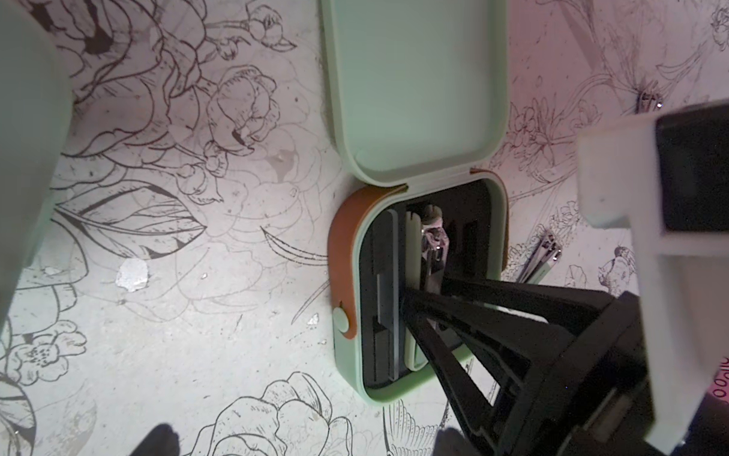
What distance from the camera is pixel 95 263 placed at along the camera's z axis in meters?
0.131

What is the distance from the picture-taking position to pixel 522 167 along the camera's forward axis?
0.883 feet

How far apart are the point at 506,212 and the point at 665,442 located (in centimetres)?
12.6

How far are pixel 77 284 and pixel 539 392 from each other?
0.539 ft

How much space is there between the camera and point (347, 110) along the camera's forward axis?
17.7cm

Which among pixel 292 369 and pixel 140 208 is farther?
pixel 292 369

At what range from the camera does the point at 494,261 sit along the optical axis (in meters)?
0.248

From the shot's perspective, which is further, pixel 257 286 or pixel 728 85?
pixel 728 85

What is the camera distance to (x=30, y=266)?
4.68 inches

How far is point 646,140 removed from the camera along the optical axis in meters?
0.121

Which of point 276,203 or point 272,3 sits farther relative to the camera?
point 276,203

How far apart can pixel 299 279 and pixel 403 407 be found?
0.119 metres

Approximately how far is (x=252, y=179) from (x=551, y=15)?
20.3 cm

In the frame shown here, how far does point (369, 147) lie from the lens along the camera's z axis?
190 mm

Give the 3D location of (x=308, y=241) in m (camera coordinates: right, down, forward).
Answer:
(-0.027, 0.006, 0.184)

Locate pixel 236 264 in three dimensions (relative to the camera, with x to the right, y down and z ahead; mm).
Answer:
(-55, 14, 164)

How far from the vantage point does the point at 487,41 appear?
222 millimetres
